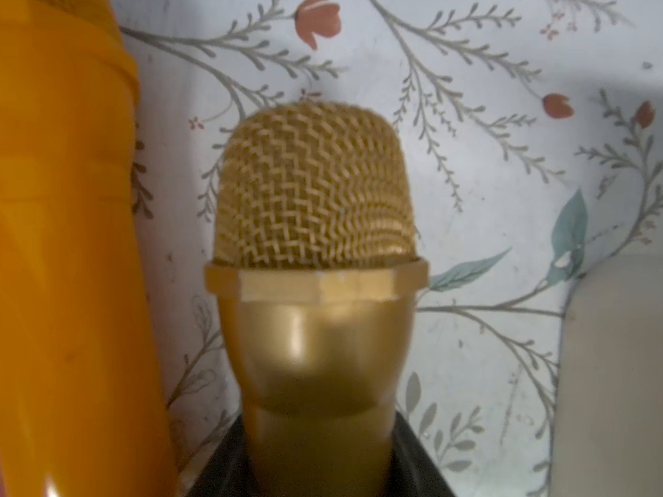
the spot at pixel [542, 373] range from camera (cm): 10
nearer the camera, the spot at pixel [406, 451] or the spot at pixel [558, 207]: spot at pixel [406, 451]
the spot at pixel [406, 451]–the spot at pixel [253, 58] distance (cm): 11
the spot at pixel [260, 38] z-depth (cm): 10
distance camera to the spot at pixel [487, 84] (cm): 10
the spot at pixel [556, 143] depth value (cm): 10
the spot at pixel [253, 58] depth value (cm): 10
